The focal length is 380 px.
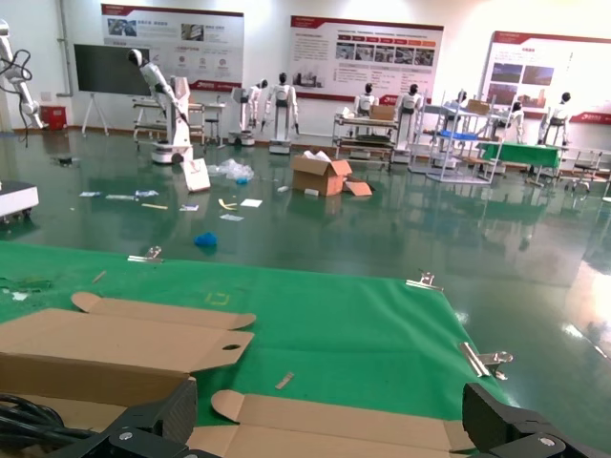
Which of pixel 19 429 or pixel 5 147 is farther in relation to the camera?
pixel 5 147

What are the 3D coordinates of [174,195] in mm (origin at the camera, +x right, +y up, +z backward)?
(-1398, 382, -3918)

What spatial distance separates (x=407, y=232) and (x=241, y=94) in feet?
13.006

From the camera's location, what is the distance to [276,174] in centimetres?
515.8

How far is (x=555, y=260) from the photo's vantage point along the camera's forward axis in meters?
3.062

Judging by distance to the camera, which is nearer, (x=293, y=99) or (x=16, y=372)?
(x=16, y=372)

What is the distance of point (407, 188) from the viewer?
494.2 cm

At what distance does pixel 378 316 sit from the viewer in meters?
0.650

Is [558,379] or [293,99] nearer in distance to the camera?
[558,379]

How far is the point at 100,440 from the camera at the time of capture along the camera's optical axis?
113 mm

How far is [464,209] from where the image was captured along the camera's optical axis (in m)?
4.226

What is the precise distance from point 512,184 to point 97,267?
5962 mm

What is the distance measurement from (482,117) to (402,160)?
1.359m

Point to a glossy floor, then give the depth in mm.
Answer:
(382, 229), 3533 mm

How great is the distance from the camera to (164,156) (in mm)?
5192

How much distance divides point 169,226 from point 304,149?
371.4 centimetres

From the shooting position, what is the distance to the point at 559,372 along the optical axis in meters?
1.725

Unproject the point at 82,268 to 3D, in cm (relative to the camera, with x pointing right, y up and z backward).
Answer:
(-44.5, -7.3, -73.4)
